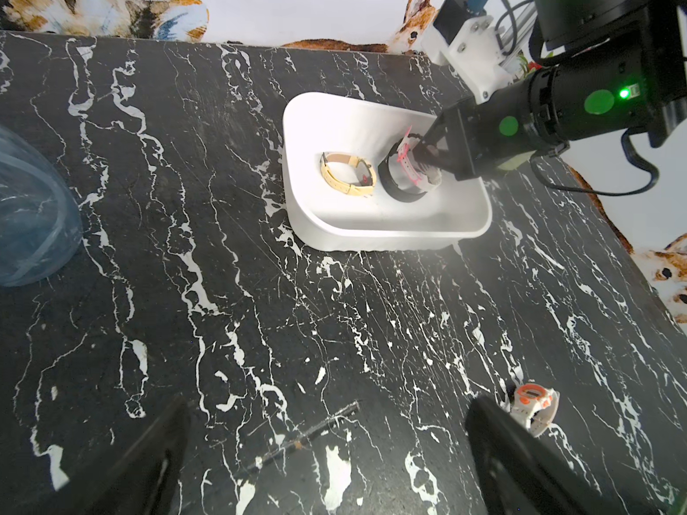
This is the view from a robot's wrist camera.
From the gripper, is the beige watch near (347, 175) toward the left or right edge of the image?
A: right
B: left
-> A: right
Quick check: is the hand left or right of the black watch near (399, 193) in the frame?
A: right
B: left
-> B: left
